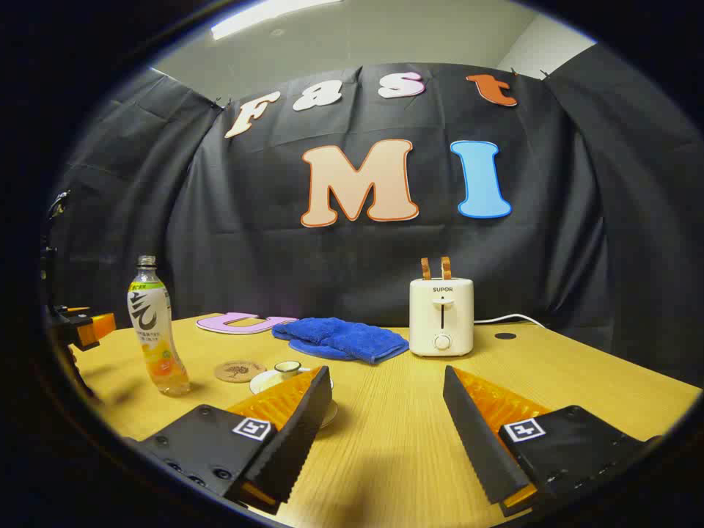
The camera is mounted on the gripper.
Operator: Give the 3D distance separating the teacup at pixel (286, 371) and the blue cloth at pixel (339, 339).
Robot: Close to 304 mm.
Operator: Please tell me the depth of the white toaster at pixel (441, 315) as seen from the camera.
Robot: That's 417 mm.
Operator: How far away from the viewer does the teacup at pixel (286, 371) sit?
Robot: About 209 mm.
